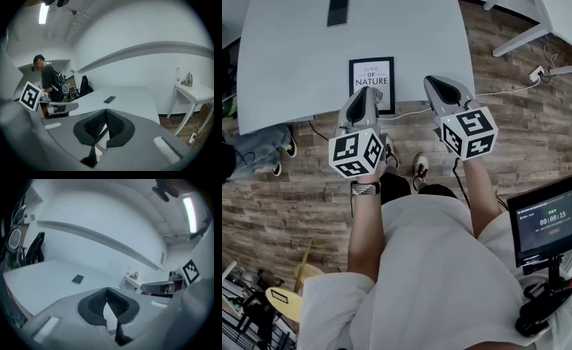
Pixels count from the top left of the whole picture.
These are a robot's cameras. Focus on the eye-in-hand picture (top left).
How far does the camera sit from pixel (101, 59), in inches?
I'd estimate 49.2 inches.
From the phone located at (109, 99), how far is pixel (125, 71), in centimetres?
Around 73.7 centimetres.
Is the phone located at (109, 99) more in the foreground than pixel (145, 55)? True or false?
True
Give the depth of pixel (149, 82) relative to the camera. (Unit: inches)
Maybe 31.1 inches.
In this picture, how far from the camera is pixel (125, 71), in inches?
The camera is 40.4 inches from pixel (125, 71).
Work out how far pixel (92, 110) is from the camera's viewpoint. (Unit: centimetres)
That's 44.8 centimetres.
